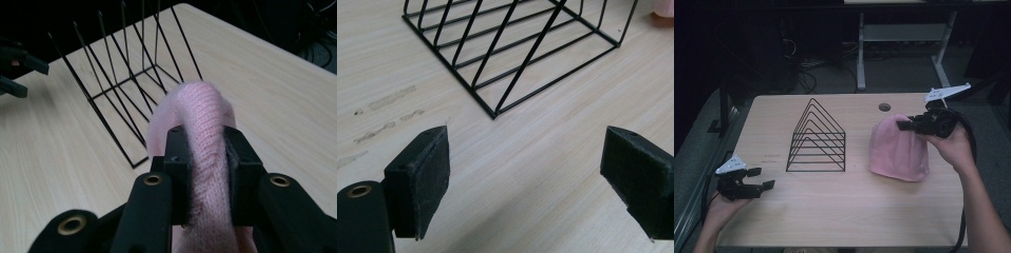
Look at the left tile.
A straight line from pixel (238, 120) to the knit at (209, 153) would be 30 cm long.
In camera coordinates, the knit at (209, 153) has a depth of 8 cm.
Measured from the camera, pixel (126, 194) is 32 cm away.
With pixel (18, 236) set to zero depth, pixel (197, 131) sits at -22 cm.
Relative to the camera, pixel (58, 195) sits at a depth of 34 cm.
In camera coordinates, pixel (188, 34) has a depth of 55 cm.
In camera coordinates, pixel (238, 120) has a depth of 37 cm.
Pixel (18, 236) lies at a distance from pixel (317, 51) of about 182 cm.
